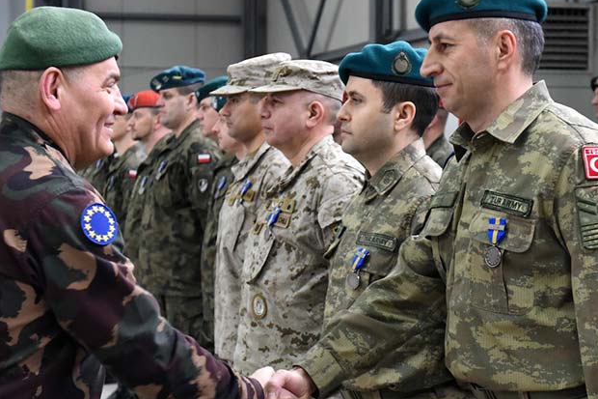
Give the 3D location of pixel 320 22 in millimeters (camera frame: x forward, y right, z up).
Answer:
(12894, 254, 2063)

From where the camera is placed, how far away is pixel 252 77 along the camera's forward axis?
439 cm

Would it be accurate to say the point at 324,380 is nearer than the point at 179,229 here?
Yes

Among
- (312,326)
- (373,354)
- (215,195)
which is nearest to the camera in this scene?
(373,354)

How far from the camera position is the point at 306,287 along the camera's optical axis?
3.60 metres

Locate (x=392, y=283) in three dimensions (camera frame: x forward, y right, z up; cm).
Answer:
(267, 23, -20)

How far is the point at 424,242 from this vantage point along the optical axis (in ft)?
8.55

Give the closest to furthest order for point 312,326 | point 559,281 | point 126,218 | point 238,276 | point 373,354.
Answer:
point 559,281 < point 373,354 < point 312,326 < point 238,276 < point 126,218

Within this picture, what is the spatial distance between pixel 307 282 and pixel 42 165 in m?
1.59

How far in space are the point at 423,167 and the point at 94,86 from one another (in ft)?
3.96

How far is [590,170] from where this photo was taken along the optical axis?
84.9 inches

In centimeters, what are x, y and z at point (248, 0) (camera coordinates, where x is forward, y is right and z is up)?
(1459, -67, 262)

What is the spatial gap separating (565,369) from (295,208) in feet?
5.29

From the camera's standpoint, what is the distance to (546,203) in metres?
2.19

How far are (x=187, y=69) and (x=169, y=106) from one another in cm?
30

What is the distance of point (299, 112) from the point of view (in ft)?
12.8

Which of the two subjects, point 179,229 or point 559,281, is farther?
point 179,229

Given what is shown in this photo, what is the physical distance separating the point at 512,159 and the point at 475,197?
0.39 ft

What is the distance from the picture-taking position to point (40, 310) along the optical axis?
212 cm

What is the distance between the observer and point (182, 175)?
5.80 metres

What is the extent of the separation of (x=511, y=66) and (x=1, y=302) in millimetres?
1187

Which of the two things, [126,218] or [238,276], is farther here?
[126,218]

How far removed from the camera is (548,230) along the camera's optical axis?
220 cm
